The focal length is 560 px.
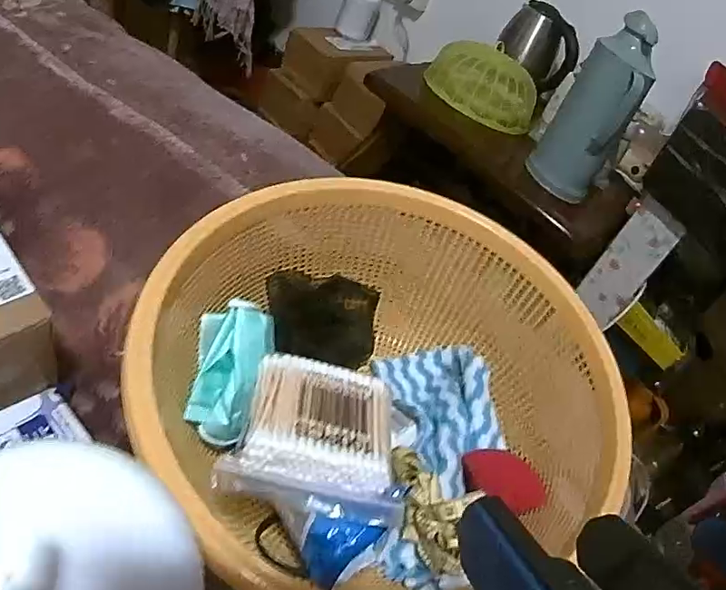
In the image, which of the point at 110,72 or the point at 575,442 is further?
the point at 110,72

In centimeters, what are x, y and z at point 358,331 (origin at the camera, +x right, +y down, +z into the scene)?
(-0.3, 2.4, 37.4)

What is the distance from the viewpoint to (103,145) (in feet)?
1.507

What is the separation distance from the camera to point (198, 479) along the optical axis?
0.259m

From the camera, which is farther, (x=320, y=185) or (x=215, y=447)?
(x=320, y=185)

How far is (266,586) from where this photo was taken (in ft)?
0.618

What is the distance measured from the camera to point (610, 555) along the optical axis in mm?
136

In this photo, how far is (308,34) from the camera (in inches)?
56.76

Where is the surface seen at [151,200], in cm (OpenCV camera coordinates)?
(-17.0, -8.0, 43.2)

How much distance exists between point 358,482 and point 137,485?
0.359 feet

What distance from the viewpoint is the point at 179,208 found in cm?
43.3

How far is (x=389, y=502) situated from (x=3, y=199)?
1.276ft

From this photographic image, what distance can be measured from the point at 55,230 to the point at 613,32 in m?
1.283

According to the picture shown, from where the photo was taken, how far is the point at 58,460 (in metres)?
0.160

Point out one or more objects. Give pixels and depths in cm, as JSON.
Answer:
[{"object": "white dome", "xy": [90, 581], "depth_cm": 13.7}, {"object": "orange basket", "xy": [581, 318], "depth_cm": 34.2}]

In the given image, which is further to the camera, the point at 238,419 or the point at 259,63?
the point at 259,63

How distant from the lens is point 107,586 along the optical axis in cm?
13.7

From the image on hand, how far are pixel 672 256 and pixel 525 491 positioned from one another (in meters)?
0.836
